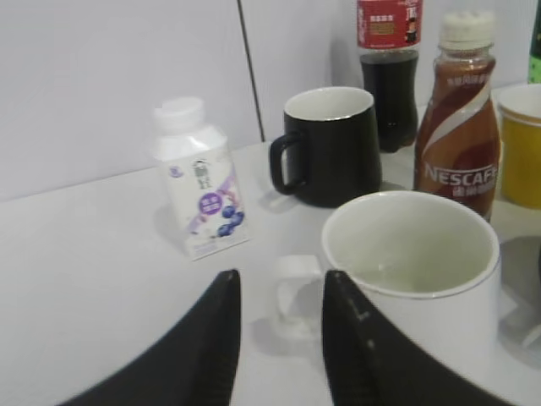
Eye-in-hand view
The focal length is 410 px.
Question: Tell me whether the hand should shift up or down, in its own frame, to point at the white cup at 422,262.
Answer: Down

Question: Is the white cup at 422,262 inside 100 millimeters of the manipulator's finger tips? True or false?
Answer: False

